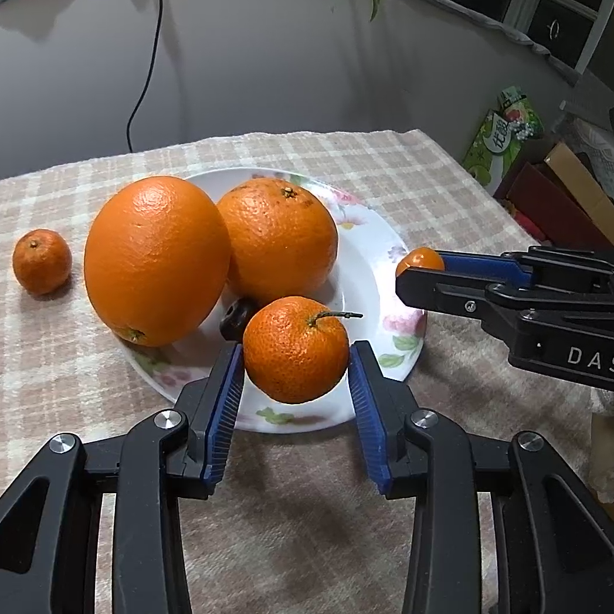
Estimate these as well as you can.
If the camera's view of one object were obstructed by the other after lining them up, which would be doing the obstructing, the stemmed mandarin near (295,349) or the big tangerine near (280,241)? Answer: the stemmed mandarin
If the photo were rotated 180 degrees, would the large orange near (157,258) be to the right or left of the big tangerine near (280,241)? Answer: right
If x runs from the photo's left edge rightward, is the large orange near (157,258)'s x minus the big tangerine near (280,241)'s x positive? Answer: no
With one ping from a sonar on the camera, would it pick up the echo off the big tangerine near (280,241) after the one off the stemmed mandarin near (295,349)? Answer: yes
